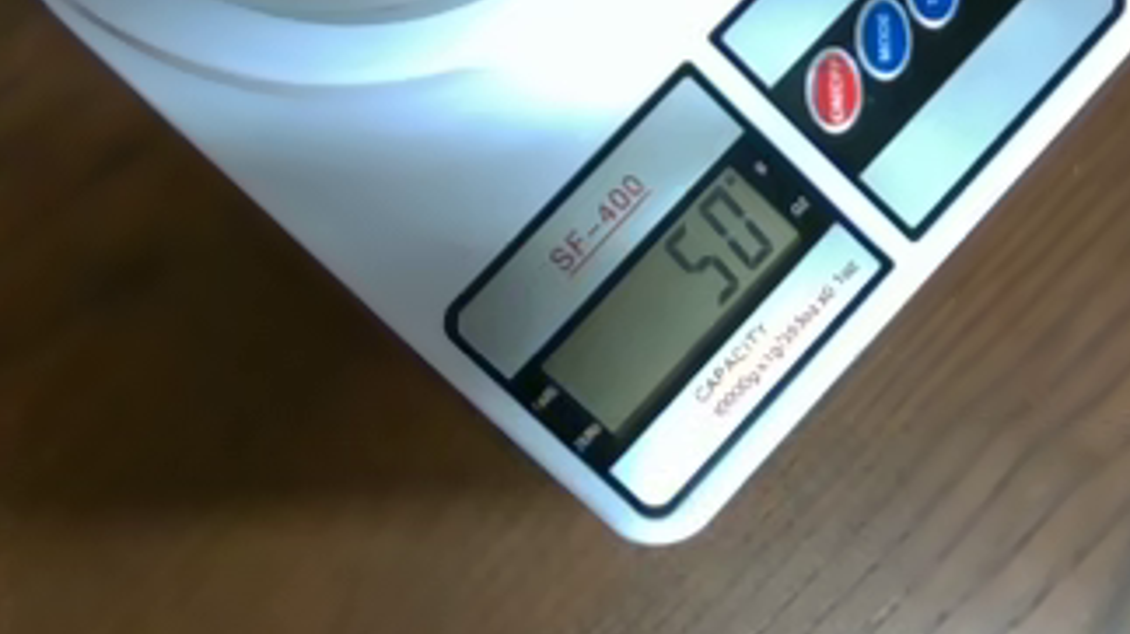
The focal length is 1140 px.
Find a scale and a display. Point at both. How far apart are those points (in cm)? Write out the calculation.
Scale: at (641, 208), depth ≈ 21.2 cm
Display: at (729, 246), depth ≈ 21.4 cm
Gap across the image ≈ 1.8 cm
Depth gap = 21.4 − 21.2 = 0.2 cm
Total distance = √(gap across the image² + depth gap²) = √(1.8² + 0.2²) = 1.8 cm
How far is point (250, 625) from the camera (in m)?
0.220
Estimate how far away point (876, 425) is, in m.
0.231
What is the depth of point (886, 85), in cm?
22.0
